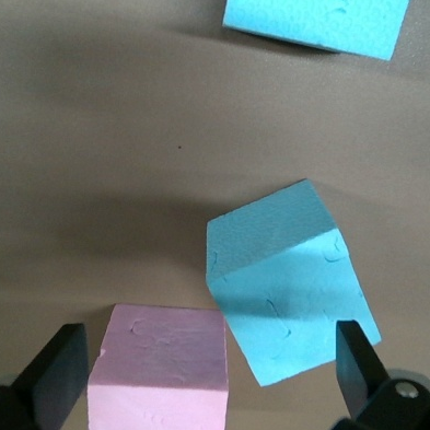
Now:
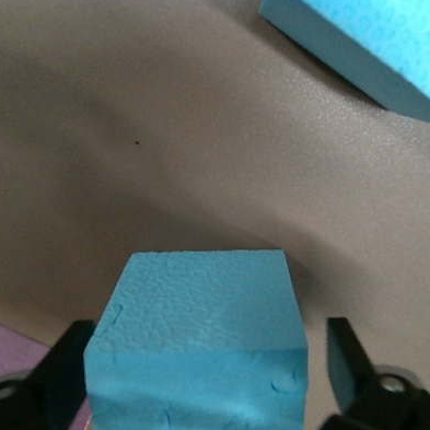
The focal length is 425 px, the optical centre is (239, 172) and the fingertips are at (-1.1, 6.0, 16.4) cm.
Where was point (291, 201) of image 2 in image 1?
[299, 142]
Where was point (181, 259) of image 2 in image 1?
[241, 213]
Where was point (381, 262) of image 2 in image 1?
[380, 158]
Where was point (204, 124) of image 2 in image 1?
[218, 115]
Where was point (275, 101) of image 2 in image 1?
[259, 80]
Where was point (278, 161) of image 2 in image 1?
[279, 119]
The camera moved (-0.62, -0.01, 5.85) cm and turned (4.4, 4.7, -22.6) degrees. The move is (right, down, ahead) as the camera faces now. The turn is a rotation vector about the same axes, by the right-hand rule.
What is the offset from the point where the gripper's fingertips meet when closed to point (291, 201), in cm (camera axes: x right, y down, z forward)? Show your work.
In image 1: (299, 142)
Lens distortion: small
Corrected for the turn = (299, 142) rotated by (-4.4, -4.7, 22.6) degrees = (265, 192)
Parallax in x = 265 − 291 = -26 px
Pixels from centre = 265 − 239 = 26 px
Depth = (focal length × move right − pixels from centre × move ahead) ÷ parallax = (425 × (-0.62) − 26 × 5.85) ÷ (-26) = (-263.5 − 152.1) ÷ (-26) = -415.6 ÷ (-26) = 16.0 cm
Right of the camera = (x − centre x) × depth ÷ focal length = (291 − 239) × 16.0 ÷ 425 = 2.0 cm
Down from the camera = (y − centre y) × depth ÷ focal length = (201 − 172) × 16.0 ÷ 425 = 1.1 cm
From the fingertips = (right, down, depth) − fingertips = (2.0, 1.1, 16.0) − (-1.1, 6.0, 16.4) = (3.1, -4.9, -0.4) cm
Would closing now pinch that exact spot? no
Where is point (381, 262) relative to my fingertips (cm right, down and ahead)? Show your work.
In image 1: (380, 158)
Lens distortion: small
Corrected for the turn = (380, 158) rotated by (-4.4, -4.7, 22.6) degrees = (332, 237)
Parallax in x = 332 − 381 = -49 px
Pixels from centre = 332 − 239 = 93 px
Depth = (focal length × move right − pixels from centre × move ahead) ÷ parallax = (425 × (-0.62) − 93 × 5.85) ÷ (-49) = (-263.5 − 544.05) ÷ (-49) = -807.55 ÷ (-49) = 16.5 cm
Right of the camera = (x − centre x) × depth ÷ focal length = (381 − 239) × 16.5 ÷ 425 = 5.5 cm
Down from the camera = (y − centre y) × depth ÷ focal length = (262 − 172) × 16.5 ÷ 425 = 3.5 cm
From the fingertips = (right, down, depth) − fingertips = (5.5, 3.5, 16.5) − (-1.1, 6.0, 16.4) = (6.6, -2.5, 0.1) cm
Would closing now pinch that exact spot? no
